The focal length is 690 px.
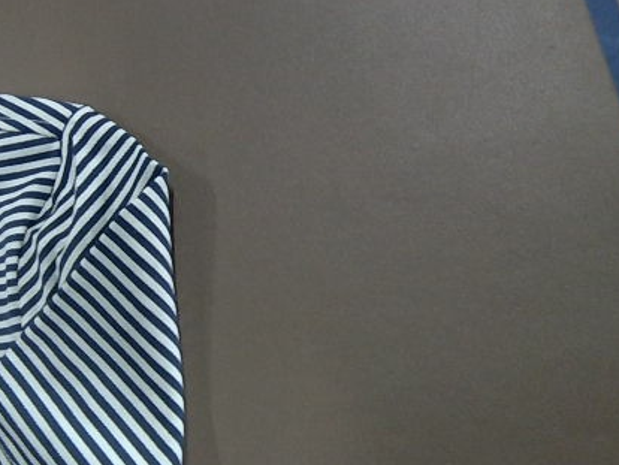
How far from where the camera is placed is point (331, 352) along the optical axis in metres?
0.25

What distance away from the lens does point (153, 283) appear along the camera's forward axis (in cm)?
26.1

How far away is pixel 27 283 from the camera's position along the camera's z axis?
0.920 feet

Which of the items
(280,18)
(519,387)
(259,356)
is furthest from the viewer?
(280,18)

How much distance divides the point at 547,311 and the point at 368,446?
7.6cm

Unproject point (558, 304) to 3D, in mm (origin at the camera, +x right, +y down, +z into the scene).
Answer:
(83, 24, 239)

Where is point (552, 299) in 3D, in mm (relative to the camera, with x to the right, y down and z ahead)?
(81, 23, 240)

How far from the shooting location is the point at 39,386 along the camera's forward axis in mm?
267

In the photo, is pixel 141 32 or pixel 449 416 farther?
pixel 141 32

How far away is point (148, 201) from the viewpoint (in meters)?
0.27

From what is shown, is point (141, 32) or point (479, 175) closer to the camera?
point (479, 175)

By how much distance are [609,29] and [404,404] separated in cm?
15.1

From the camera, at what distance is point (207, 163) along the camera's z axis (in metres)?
0.28

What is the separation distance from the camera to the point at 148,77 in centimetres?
29.2

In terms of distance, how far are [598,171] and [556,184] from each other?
0.01 meters

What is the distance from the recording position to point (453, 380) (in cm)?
24.2

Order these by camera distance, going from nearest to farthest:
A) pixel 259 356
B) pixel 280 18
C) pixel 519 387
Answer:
1. pixel 519 387
2. pixel 259 356
3. pixel 280 18

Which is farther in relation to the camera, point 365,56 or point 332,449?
point 365,56

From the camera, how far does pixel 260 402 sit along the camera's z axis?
0.26 m

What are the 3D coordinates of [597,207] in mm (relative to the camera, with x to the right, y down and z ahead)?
(97, -9, 243)

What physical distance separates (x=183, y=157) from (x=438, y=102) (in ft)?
0.34

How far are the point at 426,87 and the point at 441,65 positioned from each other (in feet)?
0.03
